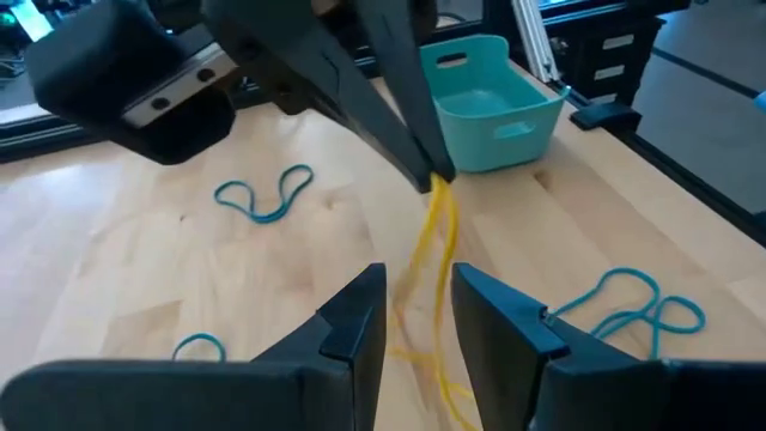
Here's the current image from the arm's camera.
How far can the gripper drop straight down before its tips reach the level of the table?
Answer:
11.6 cm
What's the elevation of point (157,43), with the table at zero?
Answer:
17.0 cm
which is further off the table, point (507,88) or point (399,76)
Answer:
point (399,76)
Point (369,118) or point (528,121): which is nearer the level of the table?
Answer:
point (528,121)
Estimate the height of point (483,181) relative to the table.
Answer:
0.0 cm
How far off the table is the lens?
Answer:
20.6 cm
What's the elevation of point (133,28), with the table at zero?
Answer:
17.7 cm
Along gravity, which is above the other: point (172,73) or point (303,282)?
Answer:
point (172,73)
